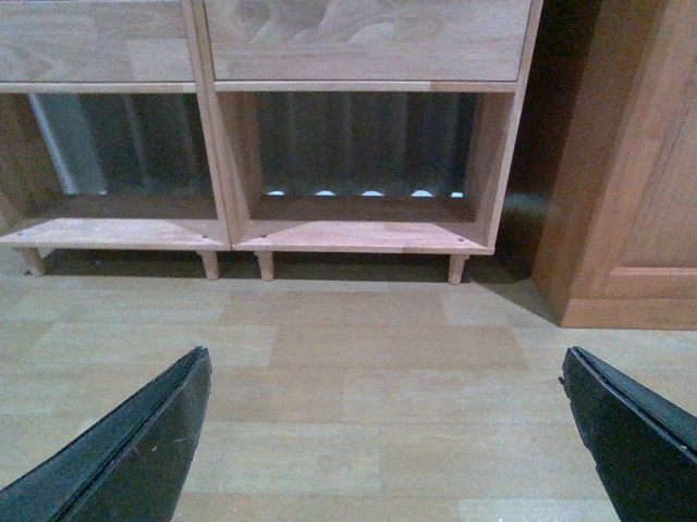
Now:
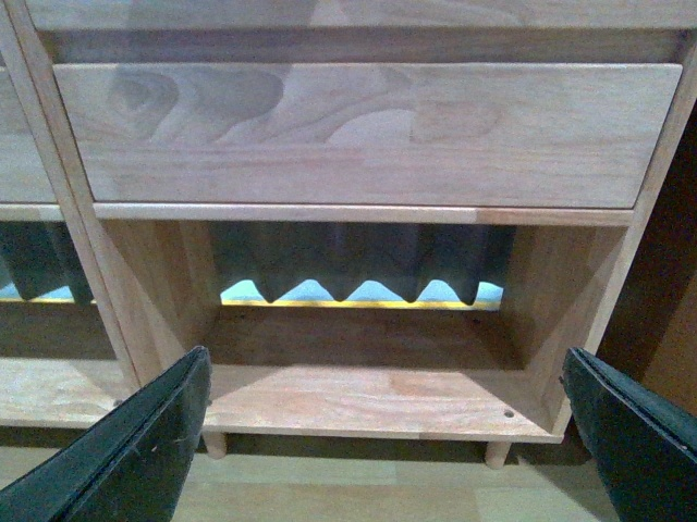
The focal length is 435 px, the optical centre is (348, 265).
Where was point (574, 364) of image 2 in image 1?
on the gripper
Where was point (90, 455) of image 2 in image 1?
on the gripper
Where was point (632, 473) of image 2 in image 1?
on the gripper
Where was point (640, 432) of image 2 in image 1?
on the gripper
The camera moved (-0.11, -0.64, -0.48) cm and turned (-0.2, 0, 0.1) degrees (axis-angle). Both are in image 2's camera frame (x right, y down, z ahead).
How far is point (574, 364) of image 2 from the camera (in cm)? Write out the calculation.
In image 1: it moves with the camera, so can't triangulate
Depth ≈ 9.7 cm
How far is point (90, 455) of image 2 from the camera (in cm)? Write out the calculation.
In image 1: it moves with the camera, so can't triangulate
Depth ≈ 6.7 cm
